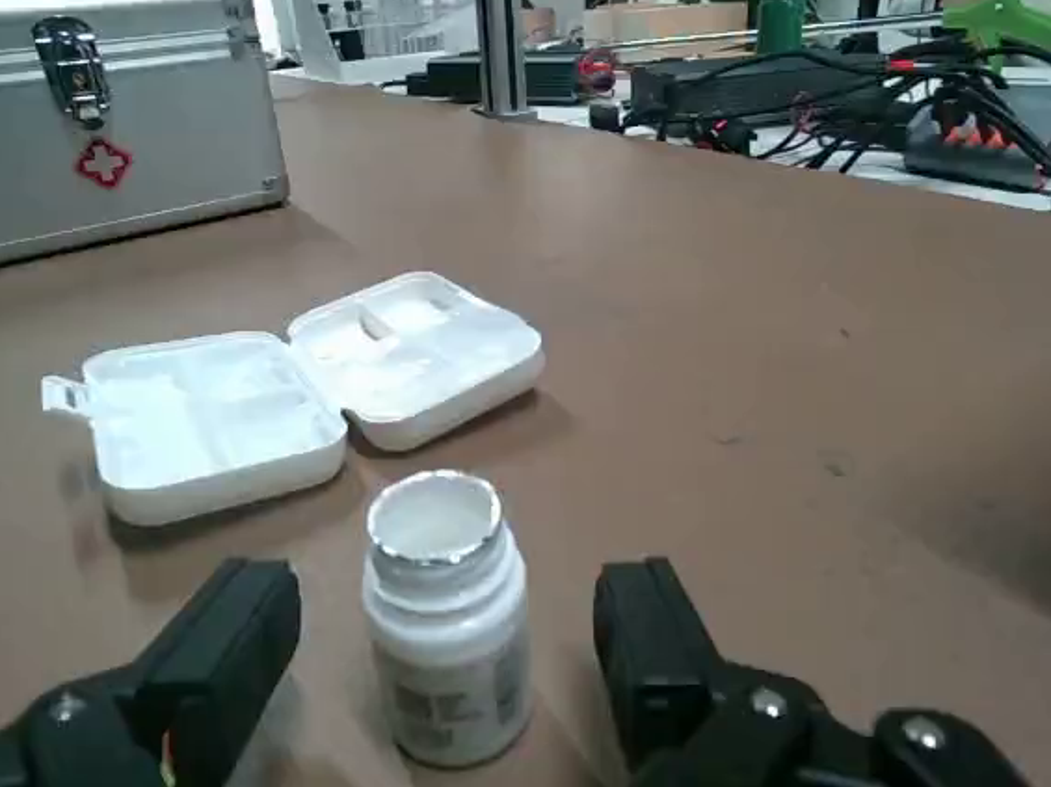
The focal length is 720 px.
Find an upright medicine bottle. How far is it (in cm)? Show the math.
Pixel: (436, 659)
Edge pixels: (368, 620), (527, 616)
Size in pixels = √((527 - 368)² + (620 - 616)²) = 159 px
True size ≈ 3.1 cm
Distance from the camera = focal length × true size / size in pixels = 720 × 3.1 / 159 = 14.0 cm
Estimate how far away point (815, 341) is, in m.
0.303
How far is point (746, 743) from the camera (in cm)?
8.6
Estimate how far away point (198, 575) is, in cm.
20.3
